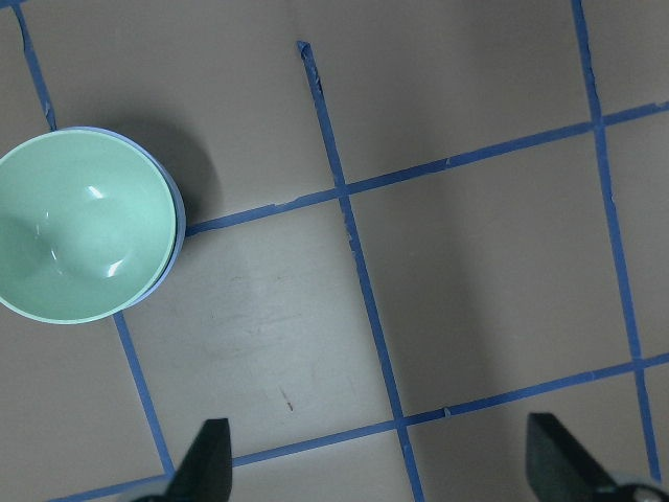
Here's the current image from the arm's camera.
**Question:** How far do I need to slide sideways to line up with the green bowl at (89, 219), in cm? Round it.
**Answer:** Estimate: 24 cm left.

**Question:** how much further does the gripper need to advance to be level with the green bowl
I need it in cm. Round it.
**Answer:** 29 cm from the fingertips.

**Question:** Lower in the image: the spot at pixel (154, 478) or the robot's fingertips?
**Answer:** The spot at pixel (154, 478) is lower in the image.

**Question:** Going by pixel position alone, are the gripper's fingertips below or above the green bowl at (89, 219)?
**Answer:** In the shot, the gripper's fingertips are below the green bowl at (89, 219).

